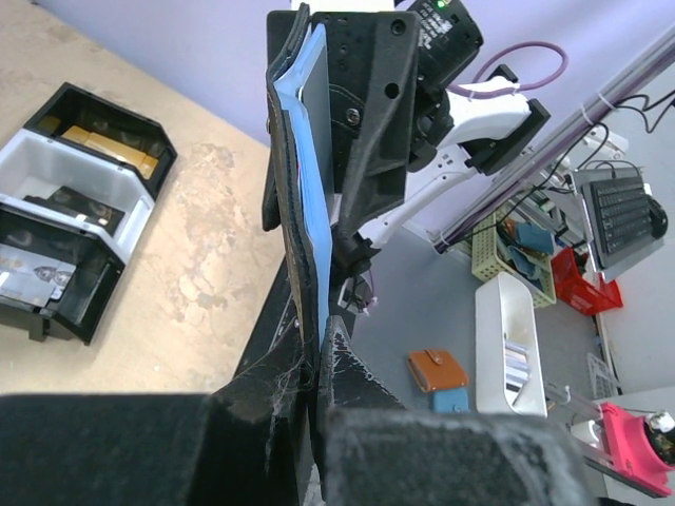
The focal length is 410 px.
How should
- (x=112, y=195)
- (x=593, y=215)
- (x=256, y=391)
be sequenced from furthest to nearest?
1. (x=593, y=215)
2. (x=112, y=195)
3. (x=256, y=391)

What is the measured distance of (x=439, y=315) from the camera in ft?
2.851

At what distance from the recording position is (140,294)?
1.885 ft

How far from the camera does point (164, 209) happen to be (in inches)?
26.34

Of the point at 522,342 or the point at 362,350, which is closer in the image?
the point at 362,350

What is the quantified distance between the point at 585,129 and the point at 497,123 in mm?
360

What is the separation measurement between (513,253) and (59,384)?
95.8 centimetres

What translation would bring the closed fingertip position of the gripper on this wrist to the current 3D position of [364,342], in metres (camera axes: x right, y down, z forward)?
(0.046, 0.127, 0.580)

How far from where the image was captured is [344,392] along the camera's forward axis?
0.263 feet

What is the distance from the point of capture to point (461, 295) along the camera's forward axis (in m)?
0.946

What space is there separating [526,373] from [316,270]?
846mm

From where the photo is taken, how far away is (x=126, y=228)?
570 millimetres

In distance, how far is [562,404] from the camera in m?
0.897

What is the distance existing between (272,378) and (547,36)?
30.89 inches

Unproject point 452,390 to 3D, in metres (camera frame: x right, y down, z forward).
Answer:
(0.199, 0.243, 0.740)

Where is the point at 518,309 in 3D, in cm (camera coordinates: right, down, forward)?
(39.6, 11.9, 92.2)

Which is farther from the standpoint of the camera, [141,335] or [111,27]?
[111,27]

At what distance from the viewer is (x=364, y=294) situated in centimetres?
78.0

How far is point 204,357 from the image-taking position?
22.57 inches

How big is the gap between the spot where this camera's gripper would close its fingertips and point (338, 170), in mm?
129

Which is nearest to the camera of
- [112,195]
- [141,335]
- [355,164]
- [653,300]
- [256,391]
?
[256,391]

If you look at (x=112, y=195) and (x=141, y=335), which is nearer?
(x=141, y=335)

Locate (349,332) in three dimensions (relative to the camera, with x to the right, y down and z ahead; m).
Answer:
(0.012, 0.133, 0.722)

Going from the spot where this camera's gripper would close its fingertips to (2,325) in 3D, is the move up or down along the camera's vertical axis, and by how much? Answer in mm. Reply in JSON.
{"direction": "down", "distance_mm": 55}

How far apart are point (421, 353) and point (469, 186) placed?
38.7 cm

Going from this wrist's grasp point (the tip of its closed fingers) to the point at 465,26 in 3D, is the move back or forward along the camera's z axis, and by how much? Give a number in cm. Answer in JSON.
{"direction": "forward", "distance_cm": 12.8}

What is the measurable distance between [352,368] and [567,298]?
10.715 ft
